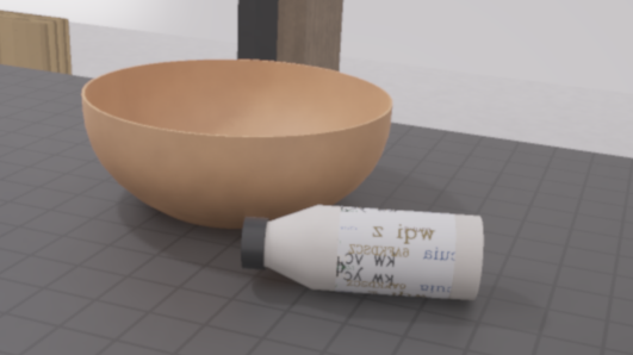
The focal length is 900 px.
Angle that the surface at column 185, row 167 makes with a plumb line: 10°
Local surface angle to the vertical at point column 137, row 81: 4°
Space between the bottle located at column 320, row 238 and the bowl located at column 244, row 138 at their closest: 27 millimeters
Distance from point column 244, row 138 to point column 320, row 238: 81 millimeters
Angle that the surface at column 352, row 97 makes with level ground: 85°
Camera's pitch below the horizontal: 19°
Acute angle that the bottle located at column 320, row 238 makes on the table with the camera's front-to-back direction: 88°
